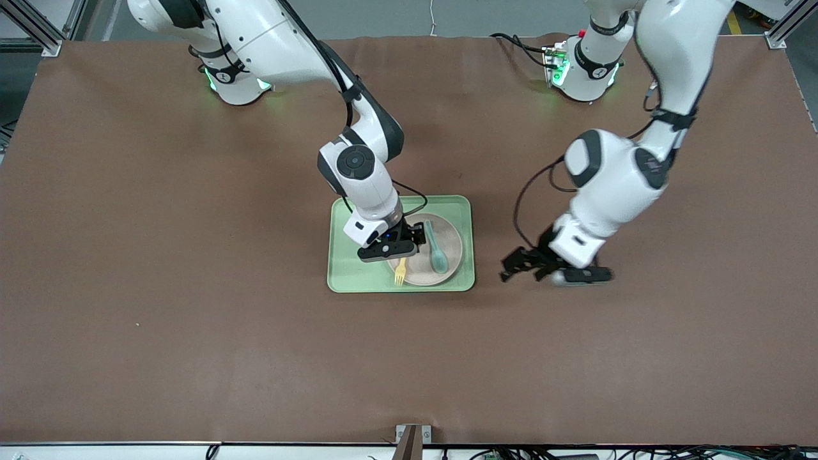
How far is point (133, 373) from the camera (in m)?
1.03
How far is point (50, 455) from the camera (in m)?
0.97
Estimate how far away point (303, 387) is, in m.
1.01
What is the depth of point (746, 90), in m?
1.30
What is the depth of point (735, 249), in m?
1.11
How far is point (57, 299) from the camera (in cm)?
109.0
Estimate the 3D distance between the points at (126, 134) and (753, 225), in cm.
180.7
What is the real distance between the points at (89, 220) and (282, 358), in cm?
69.0
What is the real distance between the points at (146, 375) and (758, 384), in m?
1.46
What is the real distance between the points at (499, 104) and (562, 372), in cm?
78.6
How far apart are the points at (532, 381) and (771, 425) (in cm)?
53.8
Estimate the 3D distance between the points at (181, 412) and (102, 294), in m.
0.38
